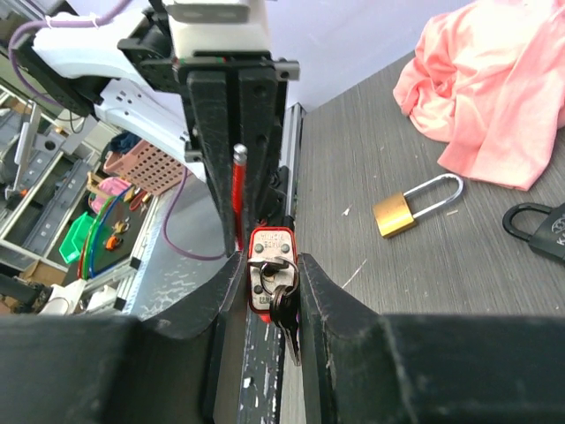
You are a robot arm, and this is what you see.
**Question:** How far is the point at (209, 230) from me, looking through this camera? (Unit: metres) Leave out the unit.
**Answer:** 0.778

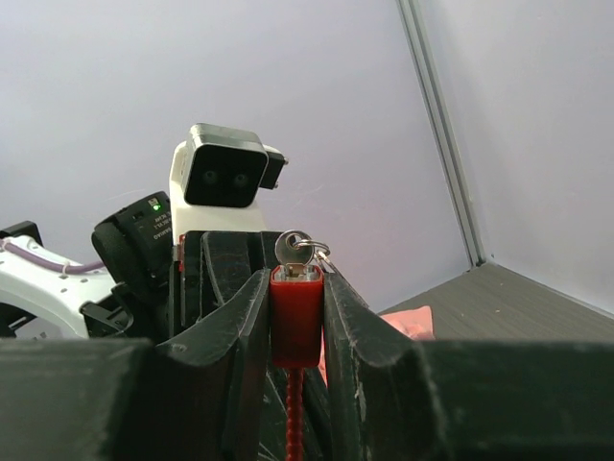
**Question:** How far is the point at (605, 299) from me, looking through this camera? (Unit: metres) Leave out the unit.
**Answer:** 0.590

